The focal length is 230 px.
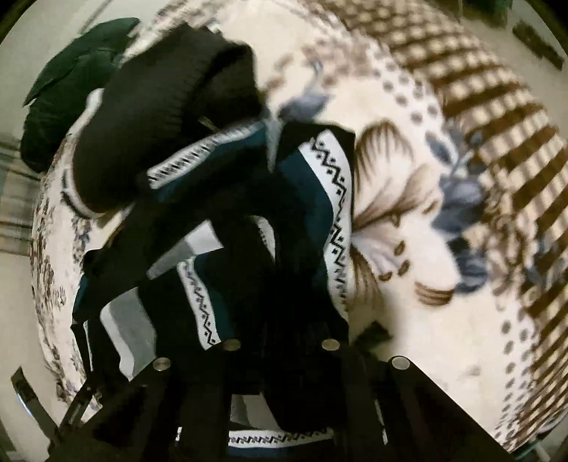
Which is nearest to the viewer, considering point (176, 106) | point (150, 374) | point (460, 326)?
point (150, 374)

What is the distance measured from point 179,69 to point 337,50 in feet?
0.550

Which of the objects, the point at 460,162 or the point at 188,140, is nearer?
the point at 460,162

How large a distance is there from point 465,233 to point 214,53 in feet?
0.857

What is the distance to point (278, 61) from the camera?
0.212 metres

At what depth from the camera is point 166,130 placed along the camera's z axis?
0.191 m

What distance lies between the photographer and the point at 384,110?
0.162m

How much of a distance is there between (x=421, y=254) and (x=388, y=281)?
0.104 ft

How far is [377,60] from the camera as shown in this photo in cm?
17.0

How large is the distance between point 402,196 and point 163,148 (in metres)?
0.229

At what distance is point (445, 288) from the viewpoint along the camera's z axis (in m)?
0.130

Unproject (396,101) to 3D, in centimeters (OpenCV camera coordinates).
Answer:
(9.8, -11.4, 15.9)

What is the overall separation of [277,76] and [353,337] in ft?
0.850

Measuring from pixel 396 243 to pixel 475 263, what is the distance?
0.224 ft

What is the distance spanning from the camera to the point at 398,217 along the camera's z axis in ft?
0.491

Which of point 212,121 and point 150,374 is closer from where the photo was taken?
point 150,374

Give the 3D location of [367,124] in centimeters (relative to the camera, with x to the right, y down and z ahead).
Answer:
(6.9, -8.9, 16.6)

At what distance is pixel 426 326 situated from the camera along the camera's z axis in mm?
130

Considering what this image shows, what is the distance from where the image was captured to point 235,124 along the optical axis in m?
0.211

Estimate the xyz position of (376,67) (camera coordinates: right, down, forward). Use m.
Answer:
(0.091, -0.163, 0.169)

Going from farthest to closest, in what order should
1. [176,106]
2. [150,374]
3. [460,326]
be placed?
[176,106] > [460,326] > [150,374]

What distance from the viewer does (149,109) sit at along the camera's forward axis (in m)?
0.182

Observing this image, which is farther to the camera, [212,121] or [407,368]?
[212,121]
